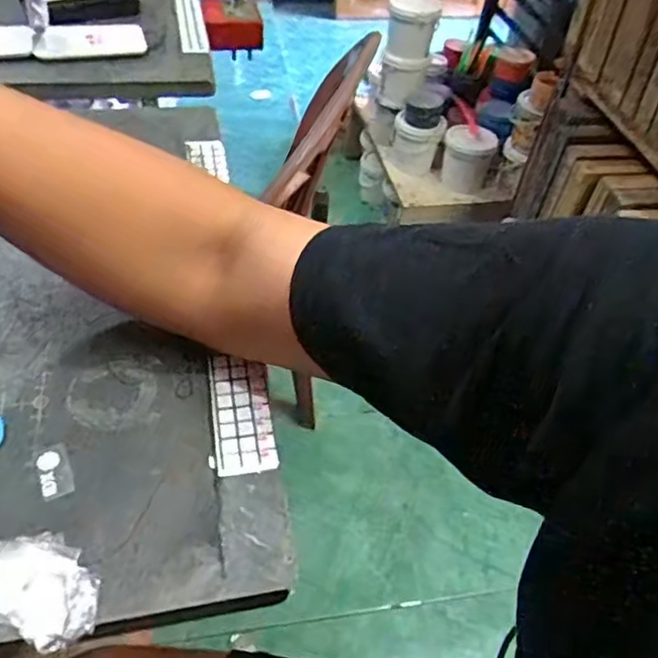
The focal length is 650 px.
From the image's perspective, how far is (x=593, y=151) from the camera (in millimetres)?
1169

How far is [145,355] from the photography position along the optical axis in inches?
15.44

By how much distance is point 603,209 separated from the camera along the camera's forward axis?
3.612ft

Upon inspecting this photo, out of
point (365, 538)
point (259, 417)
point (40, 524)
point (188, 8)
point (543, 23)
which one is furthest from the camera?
point (543, 23)

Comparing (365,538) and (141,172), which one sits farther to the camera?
(365,538)

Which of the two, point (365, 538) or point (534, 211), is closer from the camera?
point (365, 538)

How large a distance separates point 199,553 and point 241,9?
685 millimetres

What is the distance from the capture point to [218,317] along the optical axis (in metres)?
0.361

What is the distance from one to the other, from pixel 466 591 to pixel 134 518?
3.159 ft

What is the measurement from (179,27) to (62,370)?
1.556 feet

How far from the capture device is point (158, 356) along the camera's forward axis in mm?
393

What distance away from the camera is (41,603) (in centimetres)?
29.3

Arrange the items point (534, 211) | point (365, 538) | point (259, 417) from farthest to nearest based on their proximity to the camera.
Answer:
point (534, 211), point (365, 538), point (259, 417)

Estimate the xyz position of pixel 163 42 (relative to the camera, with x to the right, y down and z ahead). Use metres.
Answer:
(-0.175, -0.303, 0.669)

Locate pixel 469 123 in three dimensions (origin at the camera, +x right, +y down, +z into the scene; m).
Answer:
(0.354, -0.515, 1.592)

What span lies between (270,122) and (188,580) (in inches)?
75.74

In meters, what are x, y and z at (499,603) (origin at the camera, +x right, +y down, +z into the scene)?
(0.294, 0.472, 1.137)

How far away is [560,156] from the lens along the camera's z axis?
121.6 cm

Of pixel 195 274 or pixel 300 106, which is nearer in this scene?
pixel 195 274

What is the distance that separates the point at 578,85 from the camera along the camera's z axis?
125.7 centimetres

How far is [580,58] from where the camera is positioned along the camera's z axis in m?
1.227

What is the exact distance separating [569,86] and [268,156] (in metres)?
0.989

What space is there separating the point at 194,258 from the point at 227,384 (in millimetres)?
81
